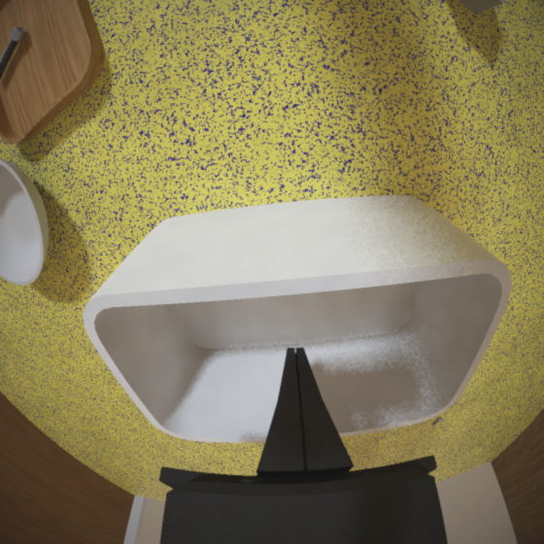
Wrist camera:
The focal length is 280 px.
Input: Along the viewing direction, how far away is the bowl at column 20, row 226, in metres? Just the number.
Output: 0.157
Input: Depth of the bin at column 342, row 333 from the viewer, in metres? Just the number.
Output: 0.204
Input: From the bin at column 342, row 333, how far is the bowl at column 20, row 226, in metres? Just the number.
Output: 0.273
Input: Is the surface at column 217, row 471 at less than 0.19m from the camera? (yes/no)
Output: No
